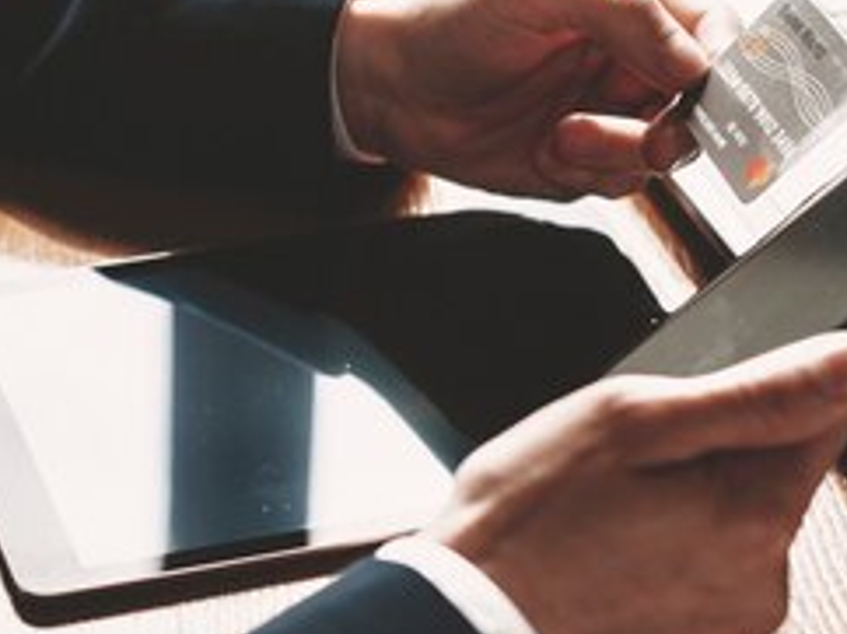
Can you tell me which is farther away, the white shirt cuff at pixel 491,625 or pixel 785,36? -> pixel 785,36
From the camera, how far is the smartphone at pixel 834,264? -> 97.7 cm
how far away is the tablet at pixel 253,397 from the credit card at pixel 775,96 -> 20.1 cm
